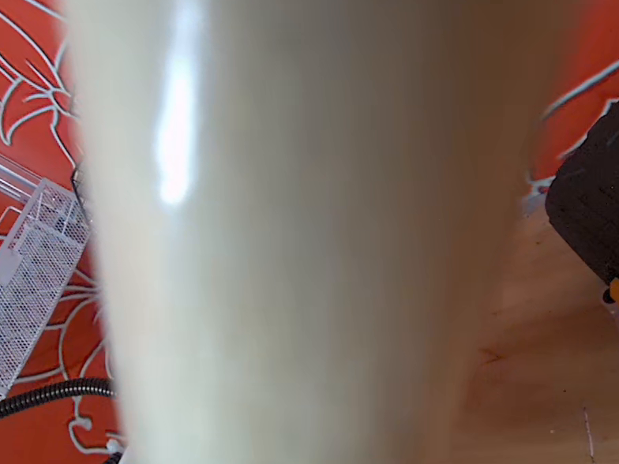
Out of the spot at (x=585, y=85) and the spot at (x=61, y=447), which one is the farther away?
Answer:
The spot at (x=61, y=447).
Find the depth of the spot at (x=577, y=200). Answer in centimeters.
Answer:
39.4 cm.
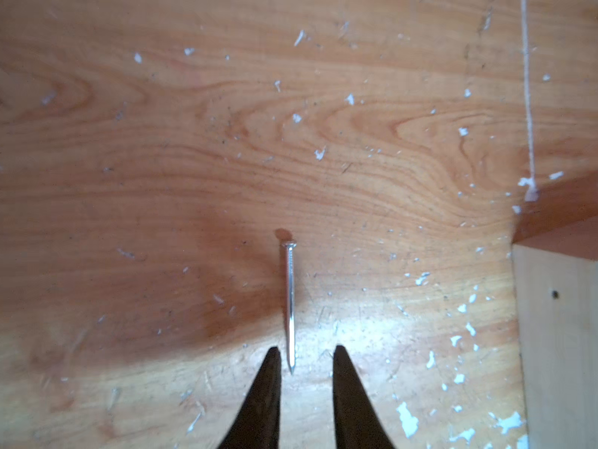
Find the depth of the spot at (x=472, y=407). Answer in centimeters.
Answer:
14.7 cm.
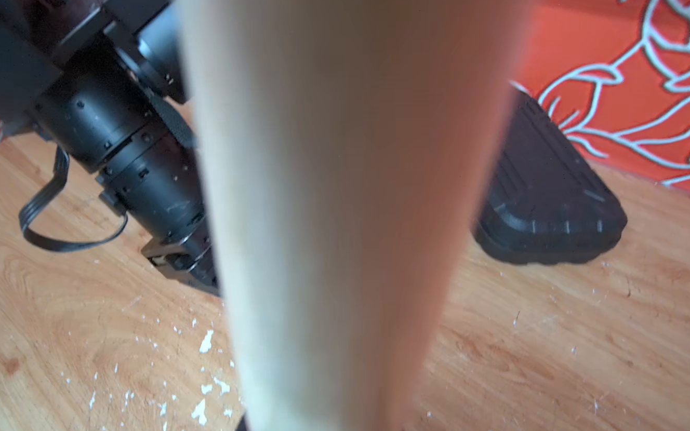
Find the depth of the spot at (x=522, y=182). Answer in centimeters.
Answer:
39.4 cm.
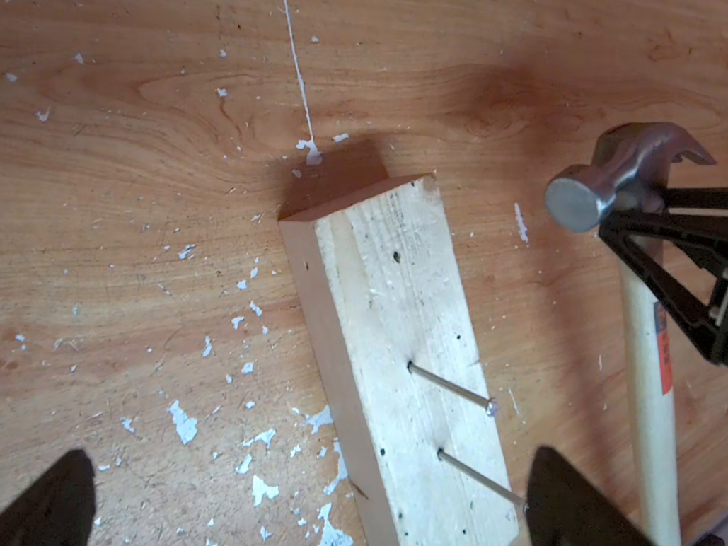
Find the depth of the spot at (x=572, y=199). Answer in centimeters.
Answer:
27.4 cm.
